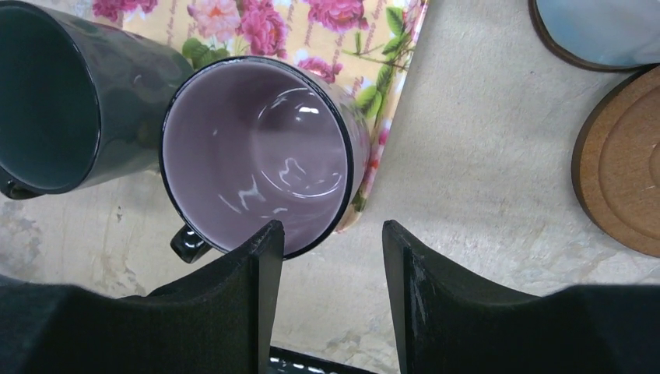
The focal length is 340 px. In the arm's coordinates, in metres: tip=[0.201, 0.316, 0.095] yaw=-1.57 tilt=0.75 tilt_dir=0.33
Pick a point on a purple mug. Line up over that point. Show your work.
Purple mug: pixel (265, 140)
Going straight down, the gripper lands at: (332, 227)
Gap right in the picture ≈ -0.062 m
Gap up in the picture ≈ 0.035 m
Picture right, in the arm's axes = (cos(yaw), sin(yaw)) = (cos(-1.57), sin(-1.57)) = (0.001, -1.000)
Picture up, in the arm's axes = (-sin(yaw), cos(yaw)) = (1.000, 0.001)
Move = gap right · picture right + gap up · picture up = -0.062 · (0.001, -1.000) + 0.035 · (1.000, 0.001) = (0.035, 0.062) m
Target = tip + move = (0.201, 0.316) + (0.035, 0.062) = (0.236, 0.378) m
Length of the move = √(0.035² + 0.062²) = 0.071 m
Lined up already (within 0.02 m)? 0.071 ≥ 0.02, so no
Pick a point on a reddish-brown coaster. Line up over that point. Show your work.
Reddish-brown coaster: pixel (617, 152)
Going straight down, the gripper lands at: (332, 227)
Gap right in the picture ≈ 0.135 m
Gap up in the picture ≈ 0.030 m
Picture right, in the arm's axes = (cos(yaw), sin(yaw)) = (cos(-1.57), sin(-1.57)) = (0.001, -1.000)
Picture up, in the arm's axes = (-sin(yaw), cos(yaw)) = (1.000, 0.001)
Move = gap right · picture right + gap up · picture up = 0.135 · (0.001, -1.000) + 0.030 · (1.000, 0.001) = (0.030, -0.135) m
Target = tip + move = (0.201, 0.316) + (0.030, -0.135) = (0.231, 0.181) m
Length of the move = √(0.030² + (-0.135)²) = 0.138 m
Lined up already (within 0.02 m)? 0.138 ≥ 0.02, so no
